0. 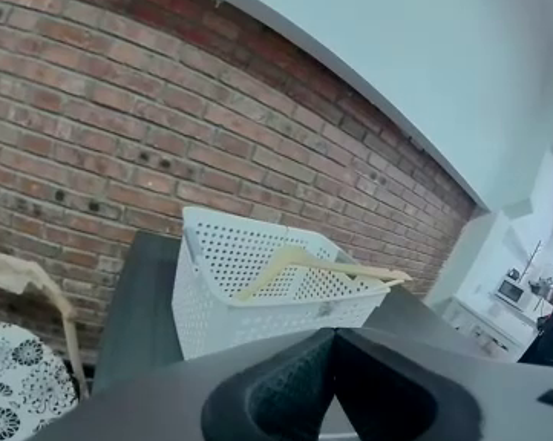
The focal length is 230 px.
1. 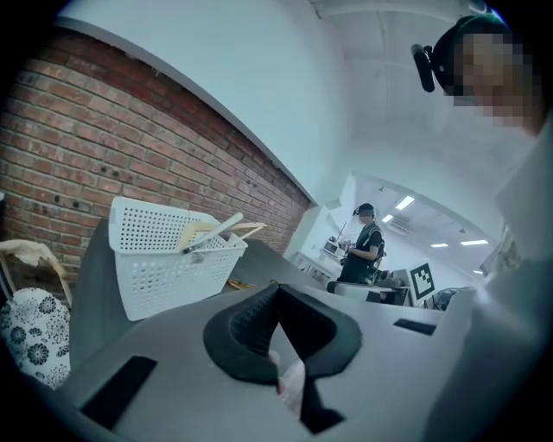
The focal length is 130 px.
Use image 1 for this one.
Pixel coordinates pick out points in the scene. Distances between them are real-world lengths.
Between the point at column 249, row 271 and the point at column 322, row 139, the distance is 53 inches.
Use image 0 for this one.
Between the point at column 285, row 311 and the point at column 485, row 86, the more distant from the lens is the point at column 485, row 86.
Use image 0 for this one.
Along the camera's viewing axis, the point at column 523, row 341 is 33 inches out.
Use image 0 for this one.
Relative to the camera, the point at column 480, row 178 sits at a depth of 39 inches.
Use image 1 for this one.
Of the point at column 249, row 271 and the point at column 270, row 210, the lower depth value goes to the point at column 249, row 271.
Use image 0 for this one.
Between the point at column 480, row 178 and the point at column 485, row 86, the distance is 21 inches.
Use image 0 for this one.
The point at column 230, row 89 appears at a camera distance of 24 inches.
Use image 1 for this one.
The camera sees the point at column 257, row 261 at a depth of 33 inches.
